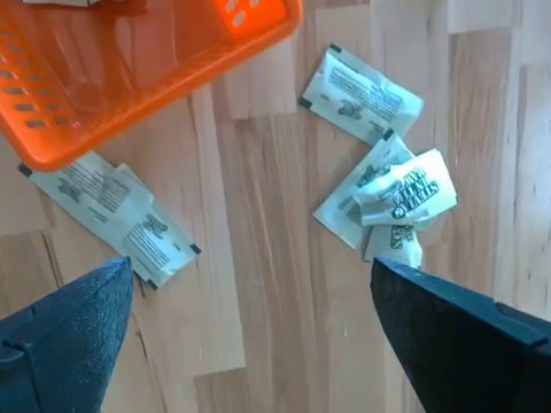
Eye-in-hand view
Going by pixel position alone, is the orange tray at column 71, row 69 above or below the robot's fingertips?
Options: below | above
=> above
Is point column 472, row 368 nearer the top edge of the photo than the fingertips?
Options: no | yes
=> no
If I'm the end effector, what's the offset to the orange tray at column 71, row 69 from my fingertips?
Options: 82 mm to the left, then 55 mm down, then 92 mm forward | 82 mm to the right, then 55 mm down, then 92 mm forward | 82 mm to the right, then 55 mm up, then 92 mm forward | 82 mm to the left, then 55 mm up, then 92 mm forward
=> 82 mm to the left, then 55 mm up, then 92 mm forward
